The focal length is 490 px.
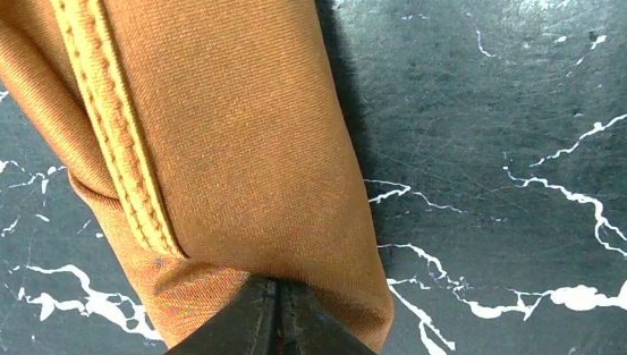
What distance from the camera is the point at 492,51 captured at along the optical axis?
12.9 cm

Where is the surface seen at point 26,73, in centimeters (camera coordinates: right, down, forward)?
(-7.8, -2.8, 13.0)

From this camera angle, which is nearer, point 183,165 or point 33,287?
point 183,165

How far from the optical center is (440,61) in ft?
0.432

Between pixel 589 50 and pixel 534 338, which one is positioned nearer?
pixel 589 50

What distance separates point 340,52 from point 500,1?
4.1 cm

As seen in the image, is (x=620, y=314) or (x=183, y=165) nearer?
(x=183, y=165)

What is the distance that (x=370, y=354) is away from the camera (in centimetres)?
7.9

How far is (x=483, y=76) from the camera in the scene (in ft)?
0.431

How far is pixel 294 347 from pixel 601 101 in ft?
0.332

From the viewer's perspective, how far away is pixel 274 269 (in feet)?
0.413

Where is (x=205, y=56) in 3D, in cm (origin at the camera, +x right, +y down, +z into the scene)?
(-2.4, -2.7, 11.0)

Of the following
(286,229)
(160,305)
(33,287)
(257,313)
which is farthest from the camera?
(33,287)

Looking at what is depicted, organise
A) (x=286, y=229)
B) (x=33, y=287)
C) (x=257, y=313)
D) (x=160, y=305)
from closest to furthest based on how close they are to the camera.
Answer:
(x=257, y=313)
(x=286, y=229)
(x=160, y=305)
(x=33, y=287)

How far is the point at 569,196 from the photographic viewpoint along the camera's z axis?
13.8 centimetres

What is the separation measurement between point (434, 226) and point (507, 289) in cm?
3.1

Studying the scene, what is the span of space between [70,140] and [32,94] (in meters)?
0.016

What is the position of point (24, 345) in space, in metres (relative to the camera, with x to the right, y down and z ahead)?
(-0.119, 0.069, 0.190)

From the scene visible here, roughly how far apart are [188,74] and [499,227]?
0.096m

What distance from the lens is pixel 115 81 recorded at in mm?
105

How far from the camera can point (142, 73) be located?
0.350 ft

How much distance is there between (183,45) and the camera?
0.354ft

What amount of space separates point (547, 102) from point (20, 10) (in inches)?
5.56
